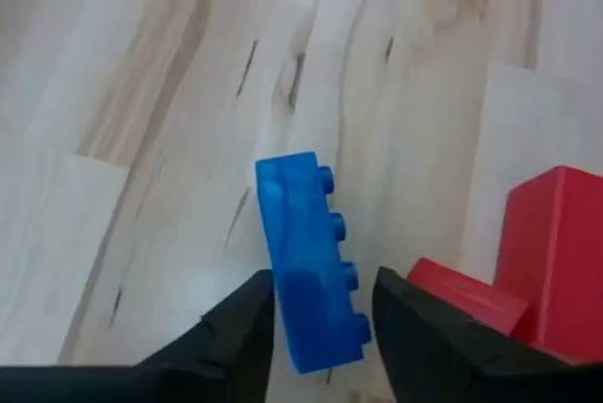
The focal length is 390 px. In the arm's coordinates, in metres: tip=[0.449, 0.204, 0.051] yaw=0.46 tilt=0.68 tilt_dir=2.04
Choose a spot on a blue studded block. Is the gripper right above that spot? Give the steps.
Blue studded block: at (312, 260)
Spot straight below the gripper: (321, 290)
Error right in the image ≈ -0.001 m
Error up in the image ≈ 0.008 m
Image right, in the arm's axes = (cos(yaw), sin(yaw)) = (cos(0.46), sin(0.46)) = (0.896, 0.444)
Image up, in the arm's axes = (-sin(yaw), cos(yaw)) = (-0.444, 0.896)
Move = error right * image right + error up * image up = -0.001 * (0.896, 0.444) + 0.008 * (-0.444, 0.896) = (-0.004, 0.007) m
Goal = tip + move = (0.449, 0.204) + (-0.004, 0.007) = (0.445, 0.211) m
Distance to move = sqrt((-0.004)^2 + 0.007^2) = 0.008 m
Lined up (within 0.02 m)? 0.008 < 0.02, so yes
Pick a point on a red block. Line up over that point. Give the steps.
Red block: at (572, 260)
Spot straight below the gripper: (321, 290)
Error right in the image ≈ 0.081 m
Error up in the image ≈ 0.011 m
Image right, in the arm's axes = (cos(yaw), sin(yaw)) = (cos(0.46), sin(0.46)) = (0.896, 0.444)
Image up, in the arm's axes = (-sin(yaw), cos(yaw)) = (-0.444, 0.896)
Move = error right * image right + error up * image up = 0.081 * (0.896, 0.444) + 0.011 * (-0.444, 0.896) = (0.068, 0.046) m
Goal = tip + move = (0.449, 0.204) + (0.068, 0.046) = (0.517, 0.250) m
Distance to move = sqrt(0.068^2 + 0.046^2) = 0.082 m
Lined up to begin with (within 0.02 m)? 0.082 >= 0.02, so no
